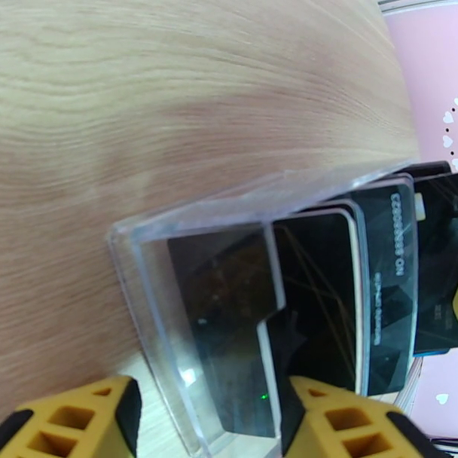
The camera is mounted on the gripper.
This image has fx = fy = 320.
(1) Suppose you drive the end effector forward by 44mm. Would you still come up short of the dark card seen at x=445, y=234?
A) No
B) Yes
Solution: A) No
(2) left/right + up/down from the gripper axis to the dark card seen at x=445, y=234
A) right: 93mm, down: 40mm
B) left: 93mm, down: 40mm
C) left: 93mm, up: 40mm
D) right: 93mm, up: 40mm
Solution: D) right: 93mm, up: 40mm
